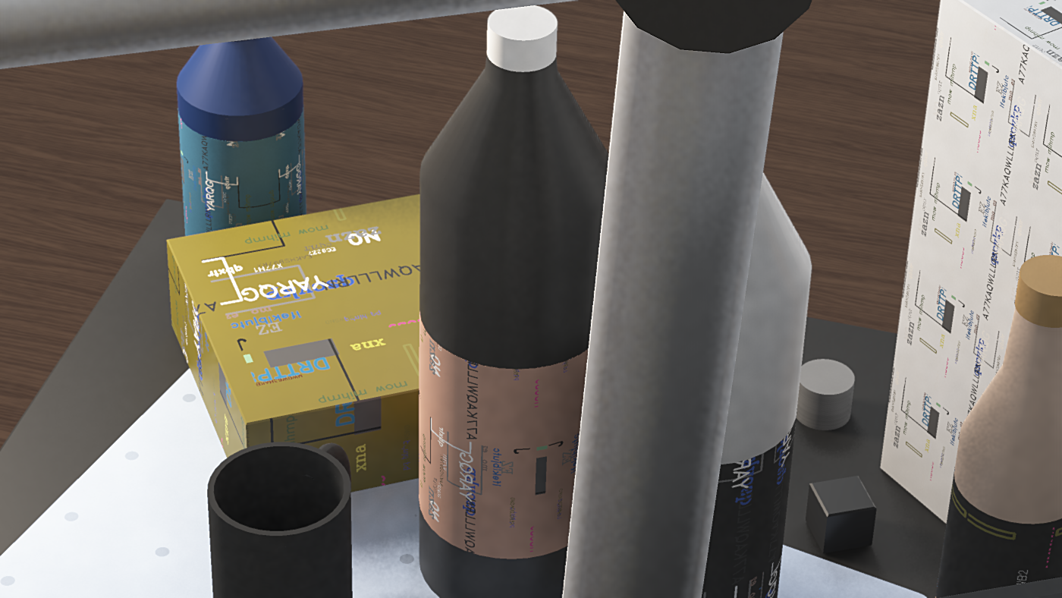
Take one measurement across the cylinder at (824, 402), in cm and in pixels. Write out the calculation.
Actual size ≈ 3.8 cm
Endpoints: (822, 430), (829, 359)
Size in the image = √((829 - 822)² + (430 - 359)²) = 71 px
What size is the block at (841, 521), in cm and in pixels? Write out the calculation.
Actual size ≈ 3.5 cm
Endpoints: (835, 480), (846, 549)
Size in the image = √((846 - 835)² + (549 - 480)²) = 70 px
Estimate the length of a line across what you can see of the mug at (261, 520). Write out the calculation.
Actual size ≈ 6.4 cm
Endpoints: (209, 521), (351, 519)
Size in the image = √((351 - 209)² + (521 - 519)²) = 142 px
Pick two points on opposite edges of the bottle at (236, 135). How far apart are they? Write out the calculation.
Actual size ≈ 6.7 cm
Endpoints: (180, 139), (303, 131)
Size in the image = √((303 - 180)² + (139 - 131)²) = 123 px
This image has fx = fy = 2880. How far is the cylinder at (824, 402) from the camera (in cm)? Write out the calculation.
Distance = focal length · actual size / size in the image = 2880 · 3.8 / 71 = 154.1 cm
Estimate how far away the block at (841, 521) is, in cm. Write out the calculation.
Distance = focal length · actual size / size in the image = 2880 · 3.5 / 70 = 144.0 cm
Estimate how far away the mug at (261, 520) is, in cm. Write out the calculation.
Distance = focal length · actual size / size in the image = 2880 · 6.4 / 142 = 129.8 cm
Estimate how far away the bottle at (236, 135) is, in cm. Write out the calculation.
Distance = focal length · actual size / size in the image = 2880 · 6.7 / 123 = 156.9 cm
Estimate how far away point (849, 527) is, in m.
1.430
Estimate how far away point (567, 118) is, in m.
1.254
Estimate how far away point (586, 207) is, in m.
1.261
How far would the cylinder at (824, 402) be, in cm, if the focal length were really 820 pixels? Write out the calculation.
Distance = focal length · actual size / size in the image = 820 · 3.8 / 71 = 43.9 cm
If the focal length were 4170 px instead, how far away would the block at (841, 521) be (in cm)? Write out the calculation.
Distance = focal length · actual size / size in the image = 4170 · 3.5 / 70 = 208.5 cm
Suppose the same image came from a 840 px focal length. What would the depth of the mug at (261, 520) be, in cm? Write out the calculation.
Distance = focal length · actual size / size in the image = 840 · 6.4 / 142 = 37.9 cm
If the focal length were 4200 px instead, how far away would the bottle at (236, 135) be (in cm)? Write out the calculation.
Distance = focal length · actual size / size in the image = 4200 · 6.7 / 123 = 228.8 cm
